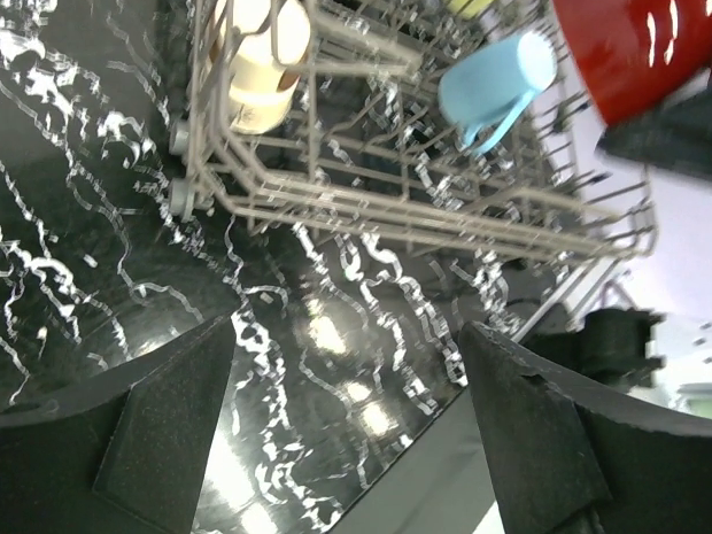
The depth at point (x=312, y=227) is 441 millimeters.
The depth at point (x=453, y=107) is 521 millimeters.
The depth at point (x=247, y=486) is 353 millimeters.
The depth at point (x=46, y=67) is 344 millimeters.
